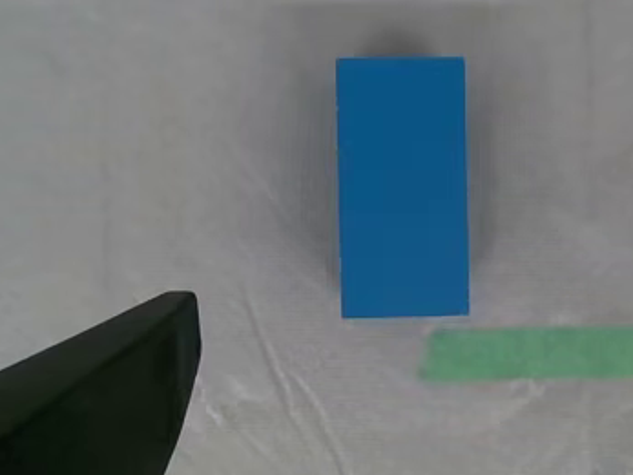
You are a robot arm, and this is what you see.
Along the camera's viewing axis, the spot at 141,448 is 9.1 cm out.
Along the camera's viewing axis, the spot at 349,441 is 25.4 cm out.
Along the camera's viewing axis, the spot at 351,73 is 21.2 cm out.
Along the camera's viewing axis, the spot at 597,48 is 24.0 cm out.
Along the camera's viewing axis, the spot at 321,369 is 25.3 cm out.
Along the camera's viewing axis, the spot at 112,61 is 25.3 cm out.
